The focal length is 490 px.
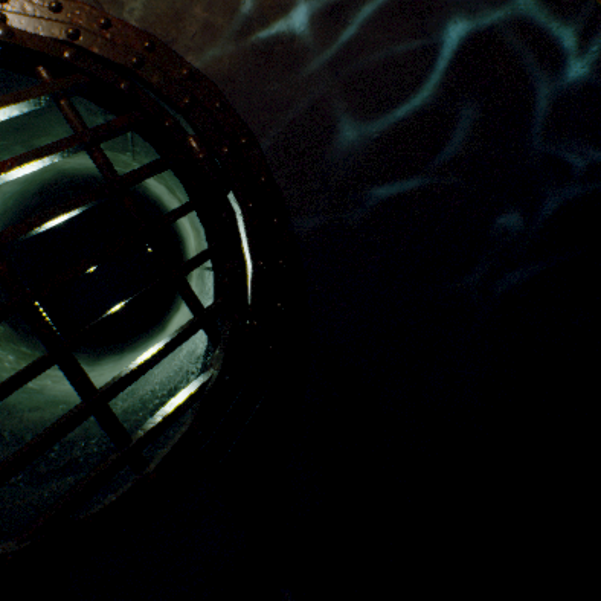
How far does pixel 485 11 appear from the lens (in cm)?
221

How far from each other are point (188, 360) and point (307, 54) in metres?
2.68

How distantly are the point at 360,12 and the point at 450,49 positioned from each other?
20.6 inches

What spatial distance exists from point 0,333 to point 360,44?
221 inches

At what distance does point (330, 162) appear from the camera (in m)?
2.86

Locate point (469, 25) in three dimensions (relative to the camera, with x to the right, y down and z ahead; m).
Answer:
(0.83, -1.36, 2.28)

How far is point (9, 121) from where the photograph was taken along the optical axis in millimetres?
3830

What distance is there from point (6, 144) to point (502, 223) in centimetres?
430

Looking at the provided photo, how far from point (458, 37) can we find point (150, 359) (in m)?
2.28

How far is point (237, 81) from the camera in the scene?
2756 millimetres

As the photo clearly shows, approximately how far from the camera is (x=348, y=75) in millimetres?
2629

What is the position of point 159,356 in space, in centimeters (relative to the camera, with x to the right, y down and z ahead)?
(-75, 28, 263)

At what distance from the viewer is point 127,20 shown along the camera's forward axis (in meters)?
2.66

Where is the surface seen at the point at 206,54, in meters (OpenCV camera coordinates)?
(-0.56, -1.46, 2.72)

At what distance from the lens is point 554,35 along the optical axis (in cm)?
212

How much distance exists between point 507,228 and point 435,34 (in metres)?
1.12

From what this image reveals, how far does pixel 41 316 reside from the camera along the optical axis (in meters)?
2.34

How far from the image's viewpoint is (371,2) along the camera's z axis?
7.93 ft
